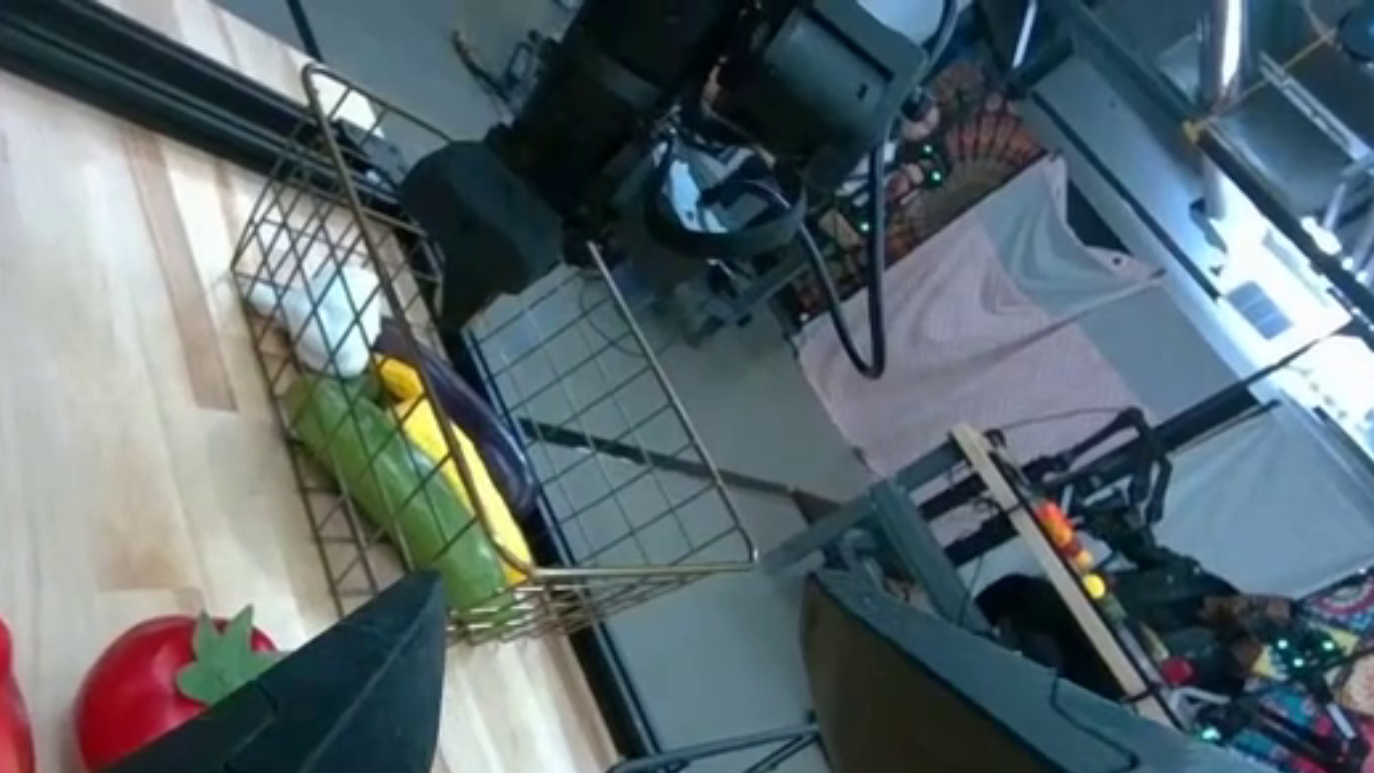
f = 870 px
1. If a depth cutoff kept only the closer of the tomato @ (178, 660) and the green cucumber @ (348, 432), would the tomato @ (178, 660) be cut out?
No.
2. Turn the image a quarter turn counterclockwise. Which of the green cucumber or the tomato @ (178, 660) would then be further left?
The green cucumber.
